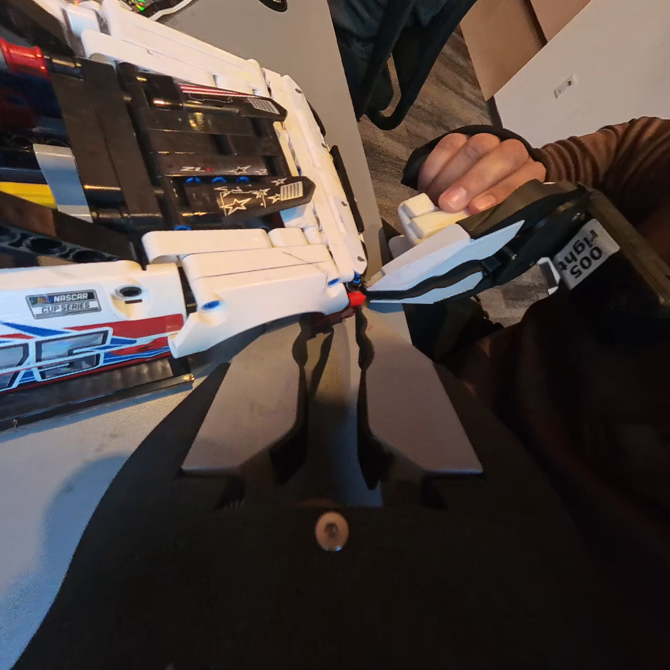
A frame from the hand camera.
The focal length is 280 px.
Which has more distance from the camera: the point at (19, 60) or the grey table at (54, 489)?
The grey table at (54, 489) sits farther back.

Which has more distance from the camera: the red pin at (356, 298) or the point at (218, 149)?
The red pin at (356, 298) sits farther back.

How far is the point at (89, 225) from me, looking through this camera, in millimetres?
It's roughly 67 millimetres from the lens.

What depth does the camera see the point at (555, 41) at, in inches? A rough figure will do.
Roughly 77 inches from the viewpoint.

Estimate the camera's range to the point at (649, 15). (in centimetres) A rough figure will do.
Roughly 159 centimetres.

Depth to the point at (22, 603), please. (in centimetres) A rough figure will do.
About 8 centimetres from the camera.

